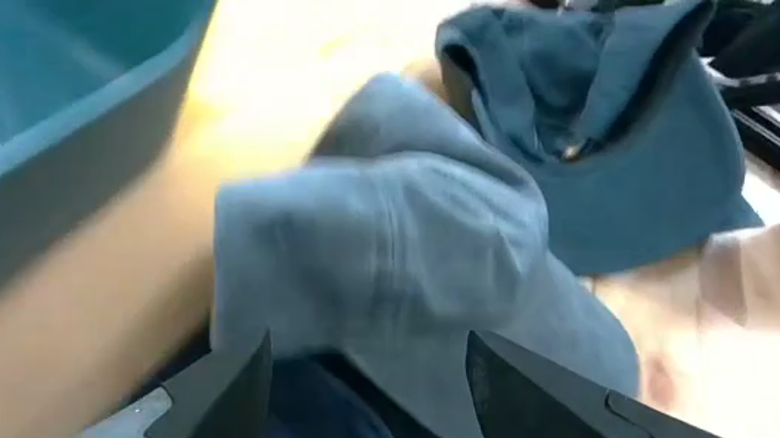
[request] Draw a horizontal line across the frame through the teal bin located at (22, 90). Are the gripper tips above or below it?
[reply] Below.
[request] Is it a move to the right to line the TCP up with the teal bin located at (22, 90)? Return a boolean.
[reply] False
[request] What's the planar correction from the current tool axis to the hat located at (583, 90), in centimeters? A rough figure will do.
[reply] Right 18 centimeters, up 6 centimeters.
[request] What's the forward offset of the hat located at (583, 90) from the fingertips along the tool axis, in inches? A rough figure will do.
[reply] Roughly 12 inches.
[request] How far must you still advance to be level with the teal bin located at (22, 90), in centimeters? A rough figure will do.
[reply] Roughly 15 centimeters.
